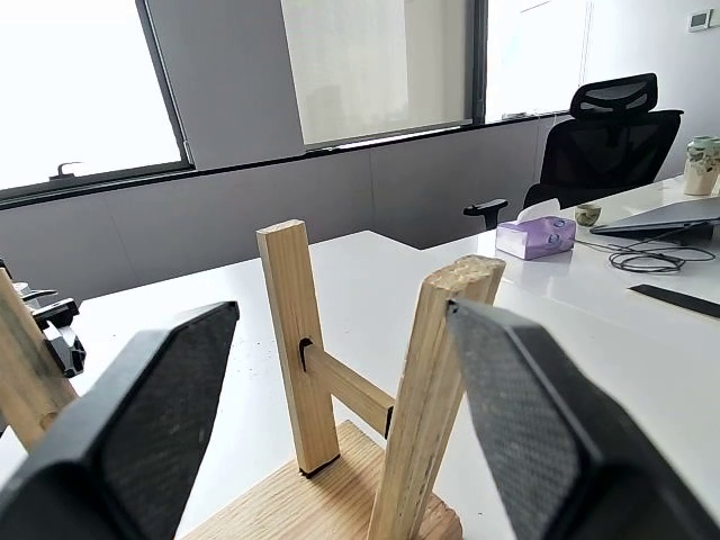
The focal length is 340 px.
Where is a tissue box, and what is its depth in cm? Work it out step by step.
Pixel: (541, 236)
Endpoints: (533, 219), (538, 256)
Size in the image = √((538 − 533)² + (256 − 219)²) = 37 px
Real size ≈ 7.7 cm
Distance = focal length × real size / size in the image = 340 × 7.7 / 37 = 70.8 cm
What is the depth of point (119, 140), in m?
1.261
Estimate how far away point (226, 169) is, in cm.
136.9
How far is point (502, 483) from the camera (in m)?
0.075
